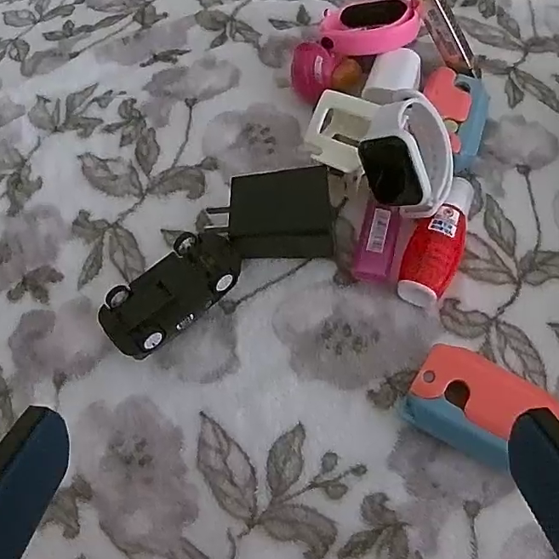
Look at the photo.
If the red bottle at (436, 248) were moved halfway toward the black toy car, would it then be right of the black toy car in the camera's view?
yes

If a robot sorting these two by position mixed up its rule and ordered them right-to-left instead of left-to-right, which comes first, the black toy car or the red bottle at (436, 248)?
the red bottle

